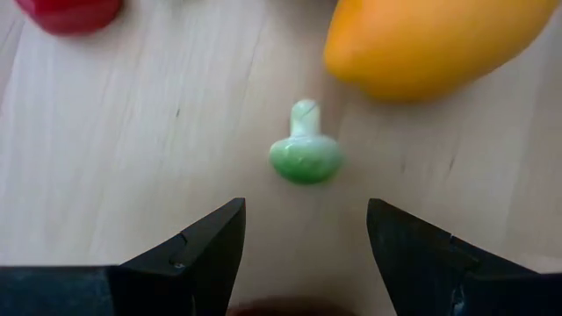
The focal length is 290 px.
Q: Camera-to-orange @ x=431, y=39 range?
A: Around 87 millimeters.
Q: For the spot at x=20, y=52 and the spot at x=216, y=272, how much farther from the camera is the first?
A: Around 59 millimeters.
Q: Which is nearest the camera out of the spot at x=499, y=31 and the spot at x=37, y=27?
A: The spot at x=499, y=31.
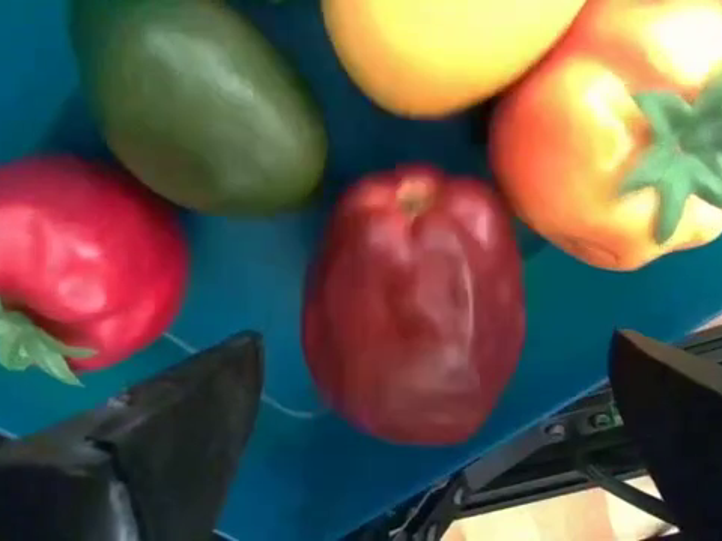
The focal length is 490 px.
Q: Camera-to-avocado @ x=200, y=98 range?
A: Around 123 millimeters.
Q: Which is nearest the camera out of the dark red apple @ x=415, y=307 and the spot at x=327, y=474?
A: The dark red apple @ x=415, y=307.
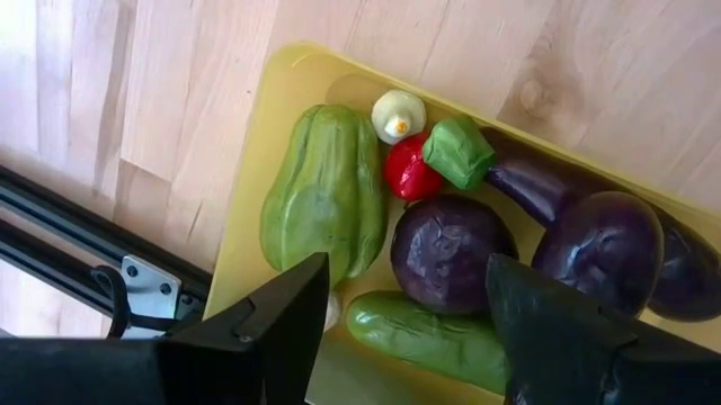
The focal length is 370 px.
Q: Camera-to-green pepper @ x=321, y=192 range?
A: Around 183 millimeters.
